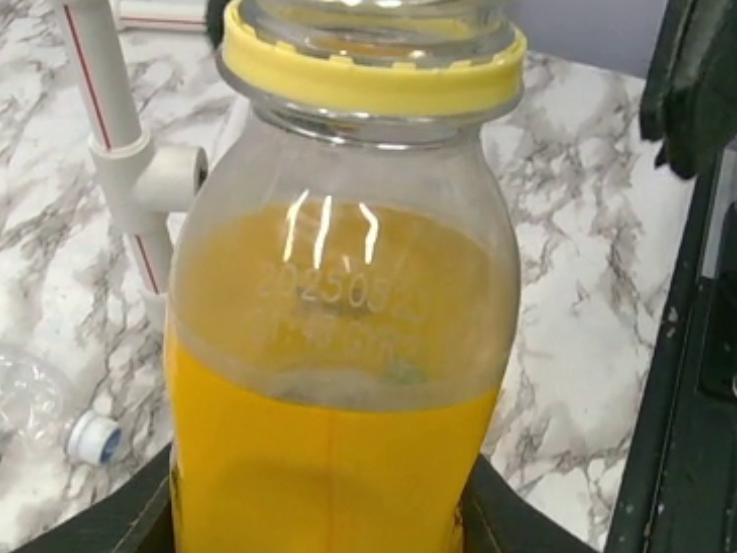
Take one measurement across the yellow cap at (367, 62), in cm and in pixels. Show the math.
Physical span ≈ 2.9 cm
Edges: (223, 45), (521, 82)
Span in the image = √((521 - 223)² + (82 - 45)²) = 300 px
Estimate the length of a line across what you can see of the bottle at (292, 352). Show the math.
Physical span ≈ 3.9 cm
Edges: (166, 350), (505, 358)
Span in the image = √((505 - 166)² + (358 - 350)²) = 339 px
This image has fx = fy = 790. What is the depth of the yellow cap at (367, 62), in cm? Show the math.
Distance = focal length × physical span / span in the image = 790 × 2.9 / 300 = 7.6 cm
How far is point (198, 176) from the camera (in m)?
0.446
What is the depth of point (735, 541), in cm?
48.0
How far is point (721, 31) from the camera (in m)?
0.080
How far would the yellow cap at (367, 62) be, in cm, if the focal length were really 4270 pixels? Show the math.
Distance = focal length × physical span / span in the image = 4270 × 2.9 / 300 = 41.3 cm
